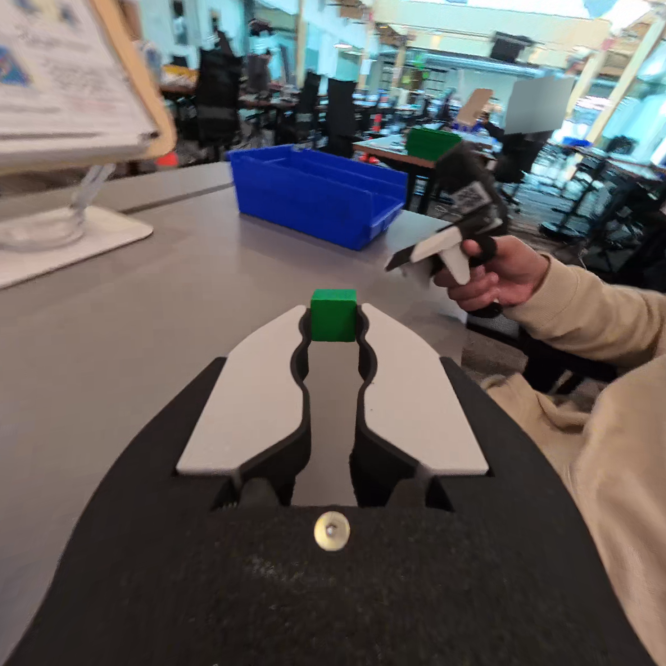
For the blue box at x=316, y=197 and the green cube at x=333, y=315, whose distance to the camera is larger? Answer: The blue box is deeper.
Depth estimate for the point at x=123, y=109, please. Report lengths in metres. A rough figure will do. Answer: Looks like 0.36 m.
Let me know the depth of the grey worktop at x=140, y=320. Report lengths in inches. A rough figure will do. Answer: I'd estimate 12 in.
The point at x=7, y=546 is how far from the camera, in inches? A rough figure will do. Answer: It's 6 in away.
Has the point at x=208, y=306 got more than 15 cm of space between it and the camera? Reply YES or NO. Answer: YES.
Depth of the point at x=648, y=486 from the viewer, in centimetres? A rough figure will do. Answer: Estimated at 24 cm.
